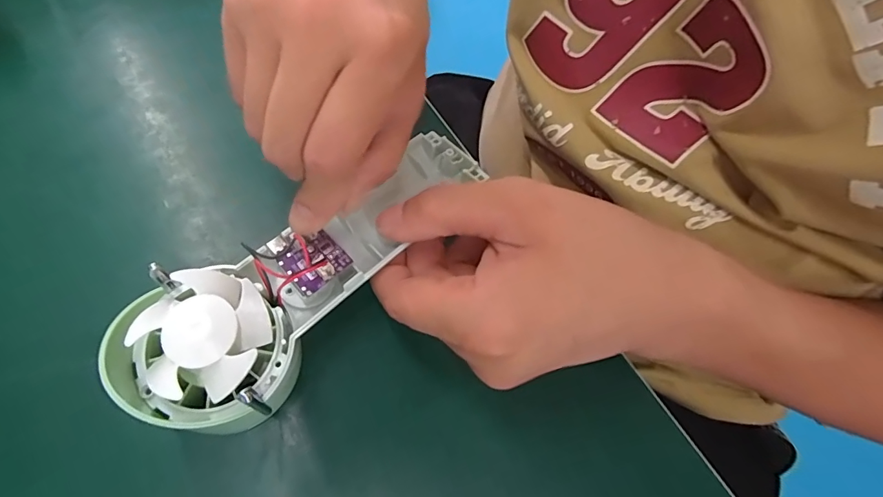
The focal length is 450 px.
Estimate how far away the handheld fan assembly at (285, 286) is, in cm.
19.2
